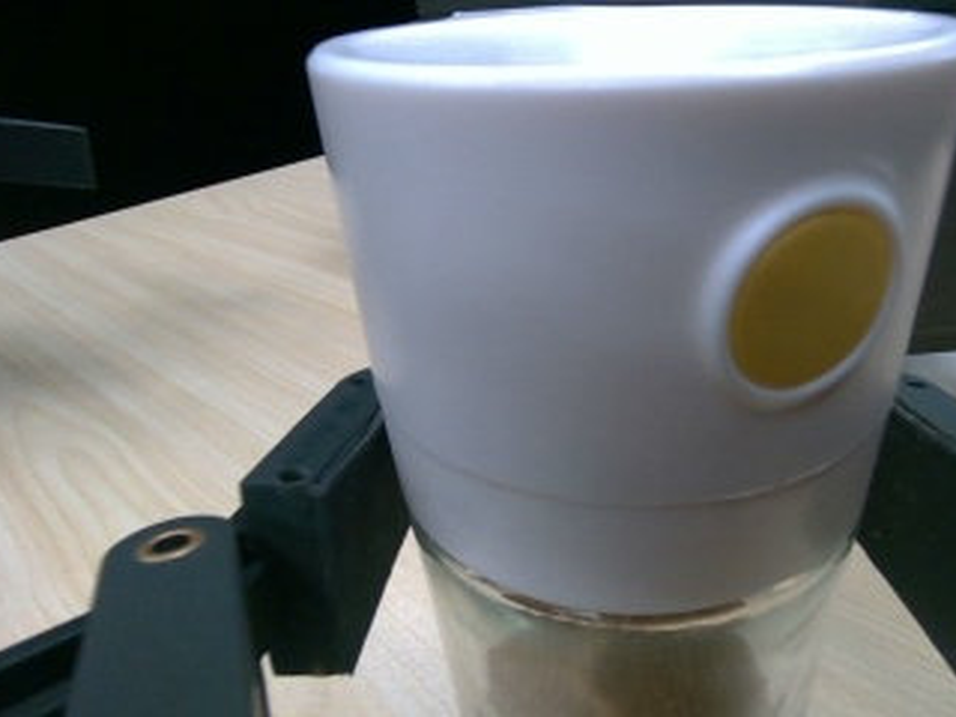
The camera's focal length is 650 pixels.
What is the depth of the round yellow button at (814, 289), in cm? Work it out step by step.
Actual span ≈ 1.3 cm
Endpoints: (761, 383), (860, 209)
Span in the image = sqrt((860 - 761)^2 + (383 - 209)^2) = 200 px
Distance from the camera = focal length * actual span / span in the image = 650 * 1.3 / 200 = 4.2 cm
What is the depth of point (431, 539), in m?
0.06
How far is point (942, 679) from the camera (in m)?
0.14
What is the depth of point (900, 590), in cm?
8.3
